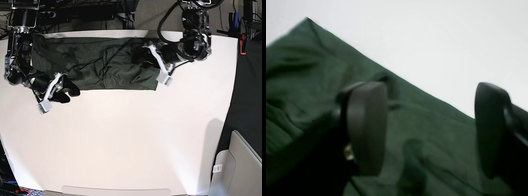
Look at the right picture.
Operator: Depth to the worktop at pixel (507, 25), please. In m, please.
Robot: 0.210 m
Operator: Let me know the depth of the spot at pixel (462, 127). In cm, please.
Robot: 20.5 cm
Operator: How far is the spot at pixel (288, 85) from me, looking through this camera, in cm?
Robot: 32.7 cm
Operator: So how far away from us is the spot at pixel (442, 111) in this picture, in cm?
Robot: 21.9 cm
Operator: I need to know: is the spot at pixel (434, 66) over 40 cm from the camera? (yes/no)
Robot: no
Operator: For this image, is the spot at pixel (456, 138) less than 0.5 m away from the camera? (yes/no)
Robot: yes
